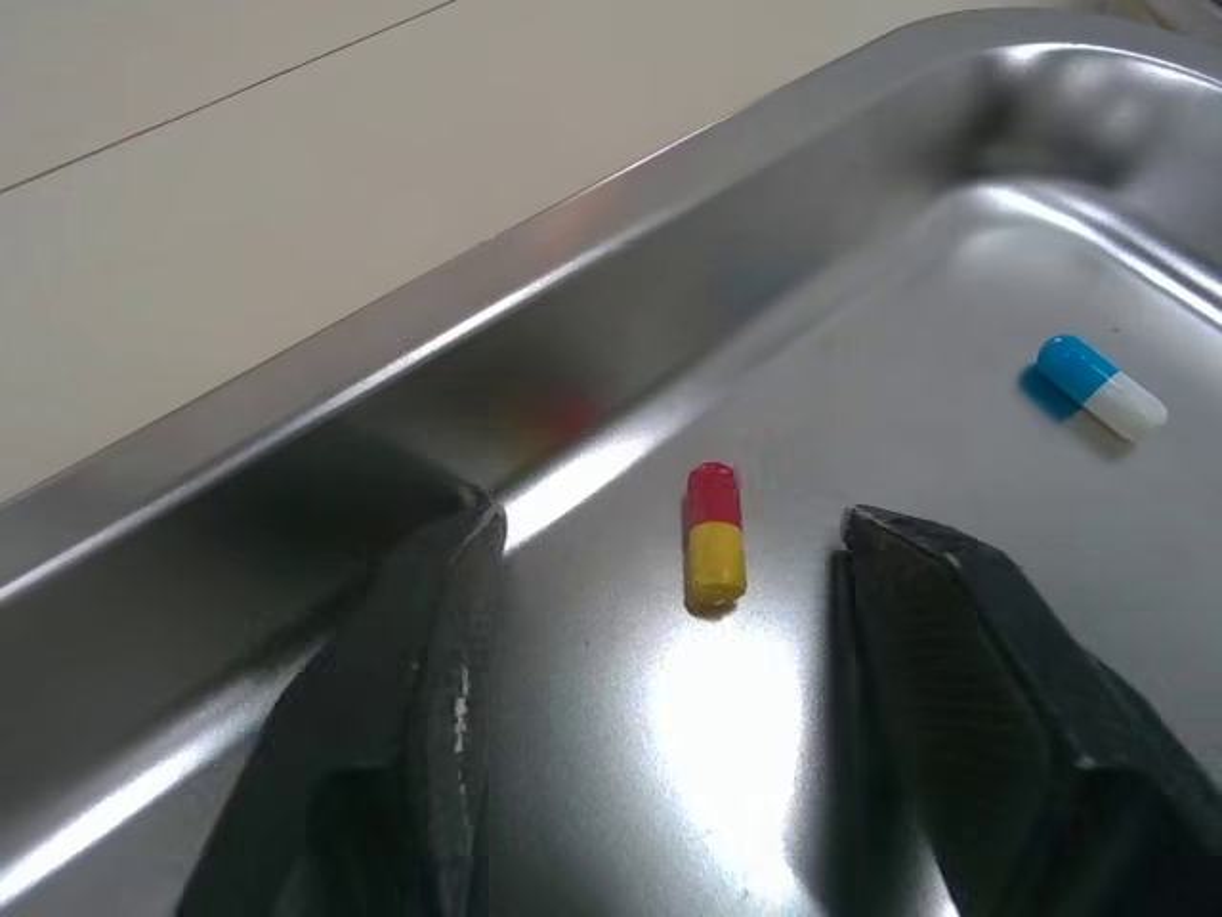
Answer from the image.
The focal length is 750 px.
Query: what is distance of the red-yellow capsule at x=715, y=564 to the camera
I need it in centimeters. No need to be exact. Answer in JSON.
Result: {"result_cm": 10}
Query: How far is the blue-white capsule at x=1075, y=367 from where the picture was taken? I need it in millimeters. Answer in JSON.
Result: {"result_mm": 117}
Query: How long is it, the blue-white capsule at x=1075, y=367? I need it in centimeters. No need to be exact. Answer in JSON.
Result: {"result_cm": 2}
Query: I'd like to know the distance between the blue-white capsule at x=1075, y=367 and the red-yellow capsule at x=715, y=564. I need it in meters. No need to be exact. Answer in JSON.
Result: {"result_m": 0.07}
